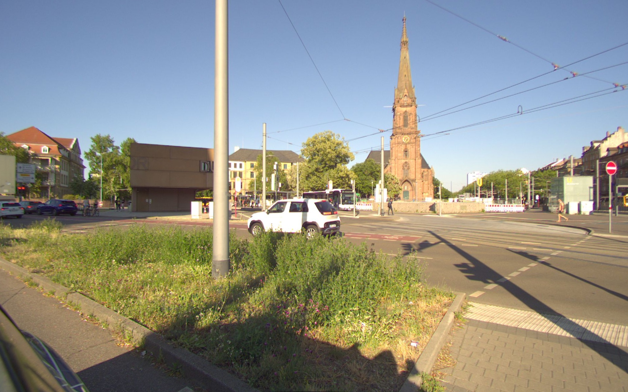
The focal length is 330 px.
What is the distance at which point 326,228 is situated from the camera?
11425 mm

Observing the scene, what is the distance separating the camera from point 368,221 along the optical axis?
86.4ft

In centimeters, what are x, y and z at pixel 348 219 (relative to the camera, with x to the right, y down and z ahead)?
(148, 90, 1223)

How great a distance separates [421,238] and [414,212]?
3166cm

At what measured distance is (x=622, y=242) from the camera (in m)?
11.9

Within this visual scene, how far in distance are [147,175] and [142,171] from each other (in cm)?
68

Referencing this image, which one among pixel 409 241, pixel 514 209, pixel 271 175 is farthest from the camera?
pixel 514 209

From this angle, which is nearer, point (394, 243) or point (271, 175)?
point (394, 243)

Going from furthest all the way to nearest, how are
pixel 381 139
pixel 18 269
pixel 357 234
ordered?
1. pixel 381 139
2. pixel 357 234
3. pixel 18 269

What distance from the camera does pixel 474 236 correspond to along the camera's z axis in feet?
46.4

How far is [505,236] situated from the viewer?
564 inches

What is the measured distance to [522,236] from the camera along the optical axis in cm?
1417

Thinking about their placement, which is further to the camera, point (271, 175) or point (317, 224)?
point (271, 175)

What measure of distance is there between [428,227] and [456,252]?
9911 millimetres

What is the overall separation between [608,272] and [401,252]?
4.54 meters

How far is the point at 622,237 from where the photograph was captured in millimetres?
13247

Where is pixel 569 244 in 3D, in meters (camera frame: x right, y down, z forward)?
(8.99, 1.67, 11.25)

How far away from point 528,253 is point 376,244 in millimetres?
4421

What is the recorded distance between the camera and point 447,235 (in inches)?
585

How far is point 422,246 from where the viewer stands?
433 inches

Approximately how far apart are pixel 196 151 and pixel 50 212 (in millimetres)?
15185

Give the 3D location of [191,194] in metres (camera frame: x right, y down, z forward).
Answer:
(-15.18, -0.06, 42.26)
